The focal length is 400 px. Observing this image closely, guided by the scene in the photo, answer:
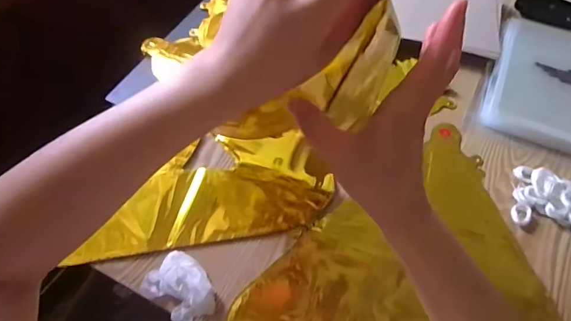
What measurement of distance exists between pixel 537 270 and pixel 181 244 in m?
0.434

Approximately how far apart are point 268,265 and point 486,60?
0.487 metres

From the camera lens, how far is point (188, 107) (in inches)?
9.94

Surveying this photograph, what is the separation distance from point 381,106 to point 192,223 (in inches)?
12.65

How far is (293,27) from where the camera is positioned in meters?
0.227

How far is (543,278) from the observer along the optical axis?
1.562ft

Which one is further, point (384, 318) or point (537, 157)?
point (537, 157)

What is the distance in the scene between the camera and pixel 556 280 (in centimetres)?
47.5

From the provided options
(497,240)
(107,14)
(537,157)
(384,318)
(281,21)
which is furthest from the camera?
(107,14)

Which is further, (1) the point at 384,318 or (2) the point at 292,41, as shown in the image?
(1) the point at 384,318

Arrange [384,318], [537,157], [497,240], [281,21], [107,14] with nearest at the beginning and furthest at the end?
[281,21], [384,318], [497,240], [537,157], [107,14]

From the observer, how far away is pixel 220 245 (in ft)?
1.611

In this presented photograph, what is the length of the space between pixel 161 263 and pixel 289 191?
180 mm

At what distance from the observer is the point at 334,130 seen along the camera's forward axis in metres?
0.261

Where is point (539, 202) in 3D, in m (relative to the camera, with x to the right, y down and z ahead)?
(0.324, 0.054, 0.514)

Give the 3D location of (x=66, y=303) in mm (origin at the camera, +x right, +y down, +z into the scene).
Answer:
(-448, 293, 812)

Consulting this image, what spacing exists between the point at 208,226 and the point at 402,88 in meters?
0.323

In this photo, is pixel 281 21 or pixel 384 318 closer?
pixel 281 21

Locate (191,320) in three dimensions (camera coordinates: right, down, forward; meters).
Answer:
(-0.105, 0.178, 0.439)

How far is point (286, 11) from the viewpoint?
226 millimetres

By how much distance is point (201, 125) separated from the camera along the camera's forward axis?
26.6 centimetres

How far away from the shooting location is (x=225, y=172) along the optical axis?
539 mm

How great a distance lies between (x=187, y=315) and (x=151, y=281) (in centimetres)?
5.8
